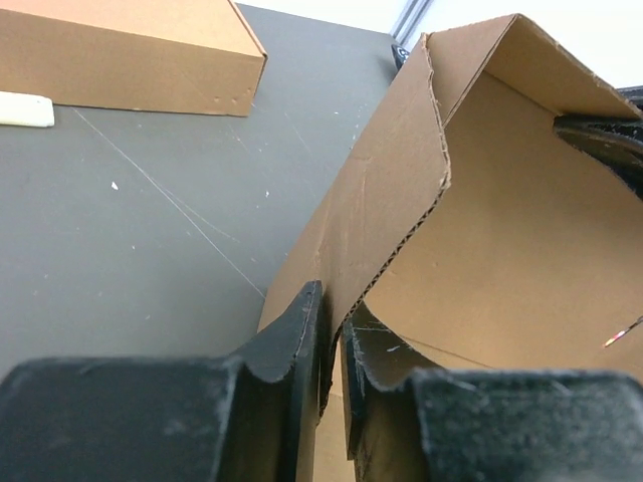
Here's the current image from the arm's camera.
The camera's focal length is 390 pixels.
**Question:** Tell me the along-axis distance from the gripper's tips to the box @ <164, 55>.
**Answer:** about 21.5 cm

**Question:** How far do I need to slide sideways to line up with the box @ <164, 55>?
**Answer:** 12.6 cm left

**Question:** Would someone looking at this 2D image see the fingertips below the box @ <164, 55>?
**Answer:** yes

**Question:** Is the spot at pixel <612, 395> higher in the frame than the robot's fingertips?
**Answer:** no

